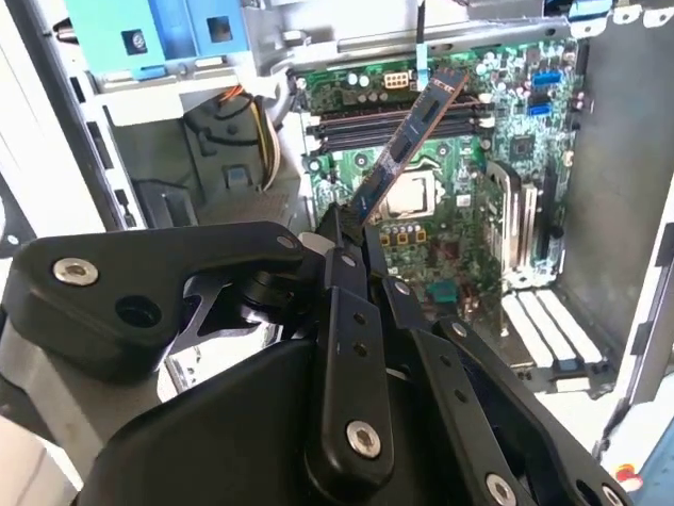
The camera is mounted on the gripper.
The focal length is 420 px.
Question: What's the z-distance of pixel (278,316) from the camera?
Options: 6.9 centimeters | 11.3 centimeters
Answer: 11.3 centimeters

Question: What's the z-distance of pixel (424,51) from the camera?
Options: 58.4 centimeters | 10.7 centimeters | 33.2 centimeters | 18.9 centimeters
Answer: 33.2 centimeters

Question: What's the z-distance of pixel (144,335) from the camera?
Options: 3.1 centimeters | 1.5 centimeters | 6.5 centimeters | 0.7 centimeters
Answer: 6.5 centimeters

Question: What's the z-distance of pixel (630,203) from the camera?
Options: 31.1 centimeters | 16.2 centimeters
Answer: 31.1 centimeters

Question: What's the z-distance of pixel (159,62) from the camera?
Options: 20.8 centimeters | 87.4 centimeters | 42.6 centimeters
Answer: 20.8 centimeters

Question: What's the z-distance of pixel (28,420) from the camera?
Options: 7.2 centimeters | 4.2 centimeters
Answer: 7.2 centimeters

